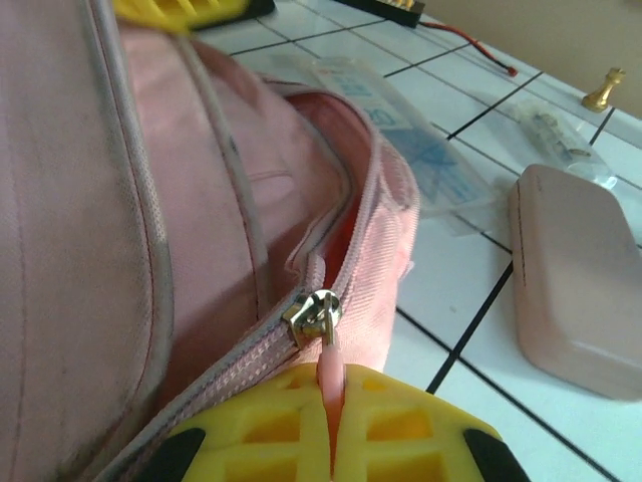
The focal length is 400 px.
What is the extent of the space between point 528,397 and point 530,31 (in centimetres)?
57.7

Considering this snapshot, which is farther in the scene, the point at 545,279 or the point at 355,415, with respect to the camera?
the point at 545,279

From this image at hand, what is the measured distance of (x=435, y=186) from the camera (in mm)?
291

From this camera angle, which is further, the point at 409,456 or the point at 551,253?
the point at 551,253

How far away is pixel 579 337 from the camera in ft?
0.616

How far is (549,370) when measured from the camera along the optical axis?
0.649 ft

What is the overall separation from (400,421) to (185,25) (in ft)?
0.541

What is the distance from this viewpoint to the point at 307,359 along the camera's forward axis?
89mm

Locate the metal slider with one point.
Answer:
(313,313)

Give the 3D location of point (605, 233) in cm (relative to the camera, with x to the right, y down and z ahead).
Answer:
(18.1, -0.6, 24.8)

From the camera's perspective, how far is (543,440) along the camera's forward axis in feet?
0.581

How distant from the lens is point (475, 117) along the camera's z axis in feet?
1.285

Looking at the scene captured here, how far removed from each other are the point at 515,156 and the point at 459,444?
35.1 centimetres

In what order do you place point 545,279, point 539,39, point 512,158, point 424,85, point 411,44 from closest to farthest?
point 545,279 < point 512,158 < point 424,85 < point 411,44 < point 539,39

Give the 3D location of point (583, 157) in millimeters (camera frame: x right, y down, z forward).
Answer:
(230, -75, 342)

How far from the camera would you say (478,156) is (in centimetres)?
34.1

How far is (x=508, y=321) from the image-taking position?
220mm
